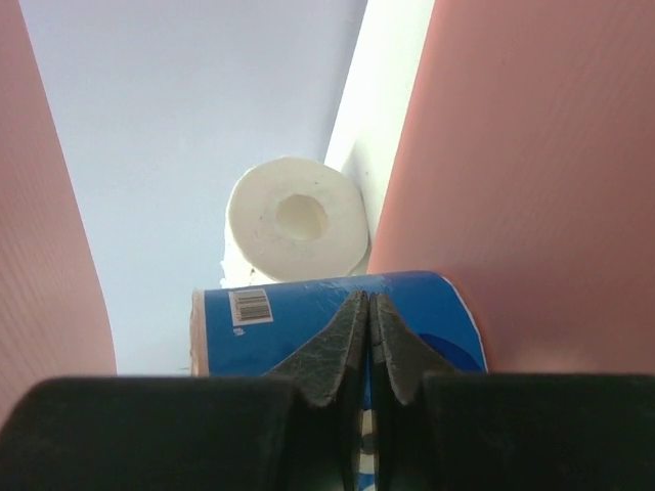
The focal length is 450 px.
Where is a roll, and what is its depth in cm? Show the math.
Position in the image: (295, 224)
Edge pixels: (225, 225), (365, 212)
Apparent size = √((365 − 225)² + (225 − 212)²) = 141 px
True size ≈ 10.6 cm
Depth = focal length × true size ÷ apparent size = 450 × 10.6 ÷ 141 = 33.8 cm
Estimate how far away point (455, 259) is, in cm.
19.3
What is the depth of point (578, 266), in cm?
13.0
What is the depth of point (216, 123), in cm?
39.8
